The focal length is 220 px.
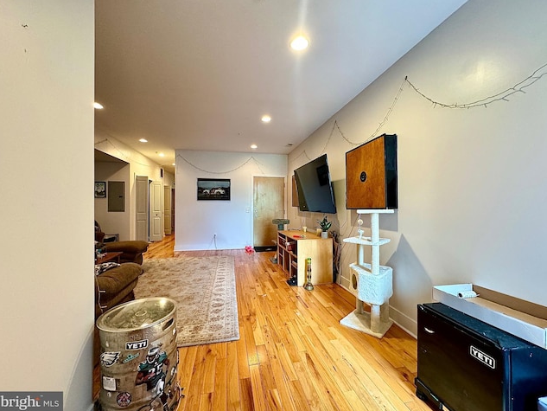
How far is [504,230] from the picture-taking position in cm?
133

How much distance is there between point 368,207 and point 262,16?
74.5 inches

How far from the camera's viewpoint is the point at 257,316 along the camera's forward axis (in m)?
2.32

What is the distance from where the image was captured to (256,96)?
2770mm

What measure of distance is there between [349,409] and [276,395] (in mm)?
432

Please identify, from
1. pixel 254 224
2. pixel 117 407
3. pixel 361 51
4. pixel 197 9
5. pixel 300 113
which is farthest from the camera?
pixel 254 224

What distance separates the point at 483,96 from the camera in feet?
4.74

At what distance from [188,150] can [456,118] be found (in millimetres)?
5327

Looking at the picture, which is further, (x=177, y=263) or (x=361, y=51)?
(x=177, y=263)

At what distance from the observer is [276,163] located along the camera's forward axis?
602 centimetres

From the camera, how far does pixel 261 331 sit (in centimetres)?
203

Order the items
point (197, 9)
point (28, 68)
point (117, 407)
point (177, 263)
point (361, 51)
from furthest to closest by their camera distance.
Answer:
point (177, 263), point (361, 51), point (197, 9), point (117, 407), point (28, 68)

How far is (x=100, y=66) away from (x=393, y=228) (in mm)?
3332

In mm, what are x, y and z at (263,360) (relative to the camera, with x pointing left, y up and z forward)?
(74, -1181, 1650)

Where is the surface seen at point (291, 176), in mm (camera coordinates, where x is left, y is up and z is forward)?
(-465, 761, 5638)

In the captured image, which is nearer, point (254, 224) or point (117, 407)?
point (117, 407)

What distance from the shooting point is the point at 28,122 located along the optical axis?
803mm

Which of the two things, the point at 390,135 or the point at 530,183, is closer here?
the point at 530,183

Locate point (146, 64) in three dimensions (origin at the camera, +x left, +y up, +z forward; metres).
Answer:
(1.24, 1.37, 2.10)

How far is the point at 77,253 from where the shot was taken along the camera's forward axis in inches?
42.0

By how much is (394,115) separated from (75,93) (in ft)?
8.12

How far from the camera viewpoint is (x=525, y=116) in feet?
4.07

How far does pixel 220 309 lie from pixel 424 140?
2.61m
